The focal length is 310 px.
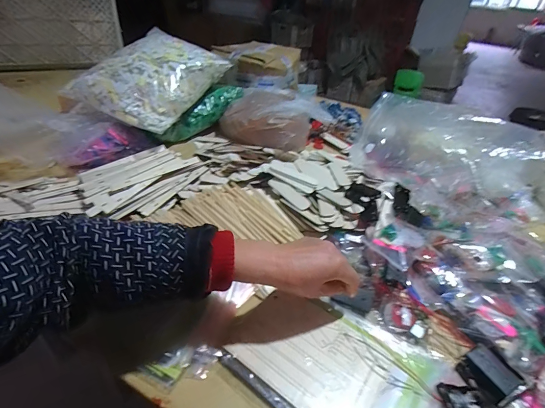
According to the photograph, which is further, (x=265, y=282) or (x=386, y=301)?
(x=386, y=301)

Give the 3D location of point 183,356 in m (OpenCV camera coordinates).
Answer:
(-0.105, 0.181, 0.365)

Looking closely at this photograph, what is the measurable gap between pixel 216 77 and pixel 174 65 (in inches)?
4.63

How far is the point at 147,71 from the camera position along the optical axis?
2.391 feet

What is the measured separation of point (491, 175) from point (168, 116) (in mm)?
768

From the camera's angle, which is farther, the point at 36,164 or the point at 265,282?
the point at 36,164

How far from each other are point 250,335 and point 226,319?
0.040 metres

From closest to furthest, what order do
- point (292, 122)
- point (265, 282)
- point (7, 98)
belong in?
point (265, 282)
point (7, 98)
point (292, 122)

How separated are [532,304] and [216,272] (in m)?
0.448

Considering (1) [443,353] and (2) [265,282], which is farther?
(1) [443,353]

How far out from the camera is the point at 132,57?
0.735m

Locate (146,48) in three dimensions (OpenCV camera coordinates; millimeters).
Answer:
(-311, -385, 760)

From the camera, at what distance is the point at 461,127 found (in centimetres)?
71.5

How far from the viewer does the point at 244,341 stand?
0.389 metres

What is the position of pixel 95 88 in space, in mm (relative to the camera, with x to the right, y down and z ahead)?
(-402, -262, 699)

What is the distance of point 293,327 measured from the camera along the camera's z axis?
1.342 ft

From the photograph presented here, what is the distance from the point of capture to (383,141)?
74.0 cm

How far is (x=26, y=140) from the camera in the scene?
0.771 m

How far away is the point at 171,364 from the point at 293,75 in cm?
102.7

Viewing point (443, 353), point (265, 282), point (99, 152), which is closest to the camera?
point (265, 282)

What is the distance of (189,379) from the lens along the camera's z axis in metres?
0.363

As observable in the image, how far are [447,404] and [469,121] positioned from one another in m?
0.604

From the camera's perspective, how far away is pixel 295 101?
0.887 metres
